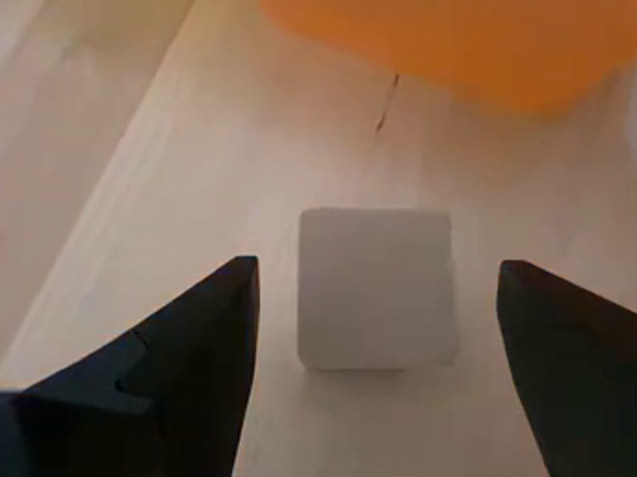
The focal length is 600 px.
The estimated distance from the pale tan cube seen at 374,284 to the orange bin seen at 546,21 is 3.0 inches.
The distance from the camera to the orange bin seen at 546,21 comes out to 5.5 inches.
Edge to edge, the pale tan cube seen at 374,284 spans 1.2 inches.
The scene depth at the pale tan cube seen at 374,284 is 4.5 inches.
